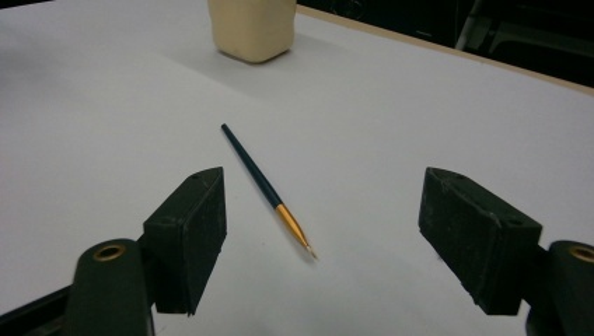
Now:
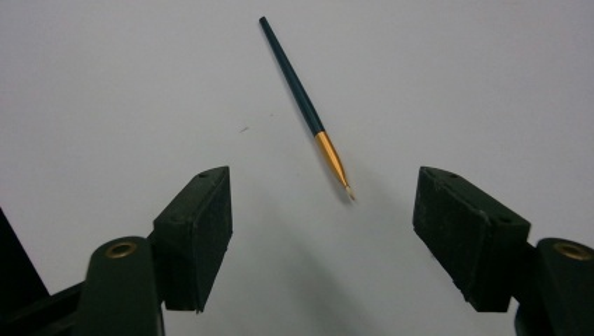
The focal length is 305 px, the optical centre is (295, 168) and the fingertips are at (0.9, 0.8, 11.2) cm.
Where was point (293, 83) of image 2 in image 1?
[252, 169]
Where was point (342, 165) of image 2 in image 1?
[301, 229]
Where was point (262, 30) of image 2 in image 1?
[224, 133]
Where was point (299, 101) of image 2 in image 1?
[258, 182]
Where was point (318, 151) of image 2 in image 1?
[279, 220]
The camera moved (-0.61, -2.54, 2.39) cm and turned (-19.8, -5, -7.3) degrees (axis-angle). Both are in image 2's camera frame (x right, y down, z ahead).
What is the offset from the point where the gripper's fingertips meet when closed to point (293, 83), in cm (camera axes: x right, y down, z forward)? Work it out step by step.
Same point in image 1: (252, 169)
Lens distortion: small
Corrected for the turn = (252, 169) rotated by (19.8, 5, 7.3) degrees = (284, 56)
Disparity in y = 56 - 83 = -27 px
Pixels from centre = 56 - 168 = -112 px
Depth = (focal length × move down - pixels from centre × move ahead) / disparity = (305 × (-2.54) - (-112) × 2.39) / (-27) = (-774.7 - (-267.68)) / (-27) = -507.02 / (-27) = 18.8 cm
Right of the camera = (x - centre x) × depth / focal length = (293 - 295) × 18.8 / 305 = -0.1 cm
Down from the camera = (y - centre y) × depth / focal length = (83 - 168) × 18.8 / 305 = -5.2 cm
Offset = (right, down, depth) - fingertips = (-0.1, -5.2, 18.8) - (0.9, 0.8, 11.2) = (-1.0, -6.0, 7.6) cm
Between the fingers? no
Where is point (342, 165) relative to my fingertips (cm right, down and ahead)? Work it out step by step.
Same point in image 1: (301, 229)
Lens distortion: small
Corrected for the turn = (301, 229) rotated by (19.8, 5, 7.3) degrees = (327, 125)
Disparity in y = 125 - 165 = -40 px
Pixels from centre = 125 - 168 = -43 px
Depth = (focal length × move down - pixels from centre × move ahead) / disparity = (305 × (-2.54) - (-43) × 2.39) / (-40) = (-774.7 - (-102.77)) / (-40) = -671.93 / (-40) = 16.8 cm
Right of the camera = (x - centre x) × depth / focal length = (342 - 295) × 16.8 / 305 = 2.6 cm
Down from the camera = (y - centre y) × depth / focal length = (165 - 168) × 16.8 / 305 = -0.2 cm
Offset = (right, down, depth) - fingertips = (2.6, -0.2, 16.8) - (0.9, 0.8, 11.2) = (1.7, -1.0, 5.6) cm
Between the fingers? no
